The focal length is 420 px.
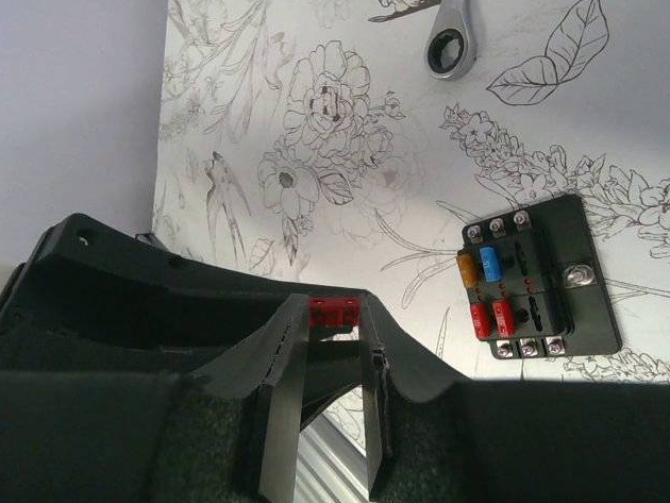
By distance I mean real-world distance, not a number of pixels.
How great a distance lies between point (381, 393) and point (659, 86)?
20.4 cm

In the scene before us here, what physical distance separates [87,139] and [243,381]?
0.656 metres

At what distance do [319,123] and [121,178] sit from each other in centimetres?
43.0

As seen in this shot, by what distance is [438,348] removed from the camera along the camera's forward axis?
293mm

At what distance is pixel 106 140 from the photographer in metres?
0.617

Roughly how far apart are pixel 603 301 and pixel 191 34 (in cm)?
53.8

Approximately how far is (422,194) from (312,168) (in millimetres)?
123

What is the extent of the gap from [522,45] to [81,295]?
25.2 cm

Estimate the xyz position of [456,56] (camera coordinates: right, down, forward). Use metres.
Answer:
(0.077, -0.123, 0.262)

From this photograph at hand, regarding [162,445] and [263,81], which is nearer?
[162,445]

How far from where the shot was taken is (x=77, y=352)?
0.409ft

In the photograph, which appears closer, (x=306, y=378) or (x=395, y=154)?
(x=306, y=378)

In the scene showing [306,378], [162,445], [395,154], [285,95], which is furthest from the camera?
[285,95]

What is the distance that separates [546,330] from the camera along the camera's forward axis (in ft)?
0.714

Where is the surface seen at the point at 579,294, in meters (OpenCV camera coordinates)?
(0.129, 0.023, 0.218)

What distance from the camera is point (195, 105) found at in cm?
53.5

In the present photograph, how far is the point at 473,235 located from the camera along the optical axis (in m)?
0.255

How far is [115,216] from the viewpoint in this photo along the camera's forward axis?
0.676 m

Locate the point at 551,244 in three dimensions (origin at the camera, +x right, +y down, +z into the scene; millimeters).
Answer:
(119, -4, 227)

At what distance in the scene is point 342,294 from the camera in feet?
0.558

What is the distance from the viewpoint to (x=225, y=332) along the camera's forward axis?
0.174m

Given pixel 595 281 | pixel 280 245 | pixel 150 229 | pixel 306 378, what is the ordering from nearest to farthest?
pixel 306 378 → pixel 595 281 → pixel 280 245 → pixel 150 229

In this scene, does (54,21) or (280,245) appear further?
(54,21)
